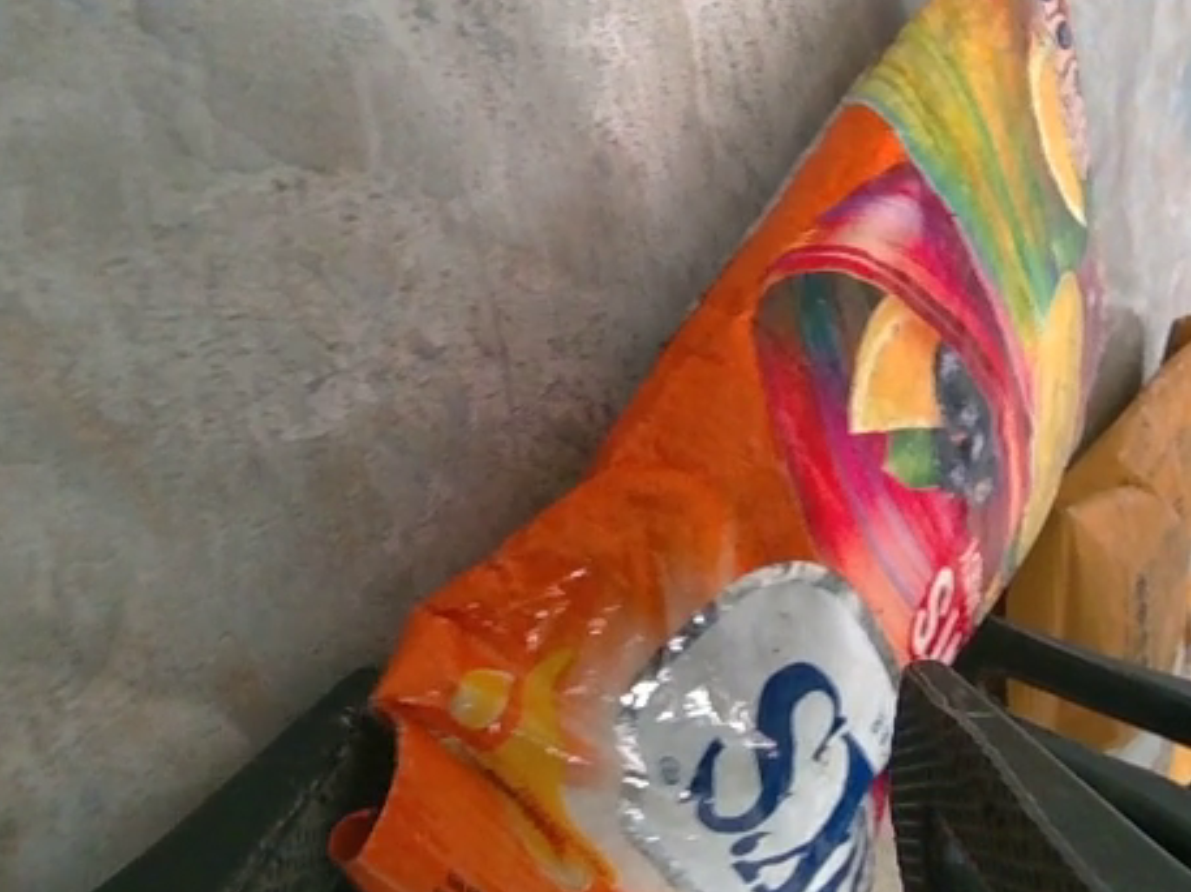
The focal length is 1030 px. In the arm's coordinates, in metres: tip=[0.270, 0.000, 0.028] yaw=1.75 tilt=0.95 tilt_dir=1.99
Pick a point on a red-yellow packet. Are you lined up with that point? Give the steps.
Red-yellow packet: pixel (848, 468)
Going straight down, the gripper lands at: (649, 719)
Gap right in the image ≈ 0.029 m
Gap up in the image ≈ 0.017 m
Image right, in the arm's axes = (cos(yaw), sin(yaw)) = (cos(1.75), sin(1.75)) = (-0.178, 0.984)
Image up, in the arm's axes = (-sin(yaw), cos(yaw)) = (-0.984, -0.178)
Move = gap right × image right + gap up × image up = 0.029 × (-0.178, 0.984) + 0.017 × (-0.984, -0.178) = (-0.022, 0.026) m
Target = tip + move = (0.270, 0.000) + (-0.022, 0.026) = (0.248, 0.026) m
Distance to move = √((-0.022)² + 0.026²) = 0.034 m
Lined up (within 0.02 m)? 0.034 ≥ 0.02, so no
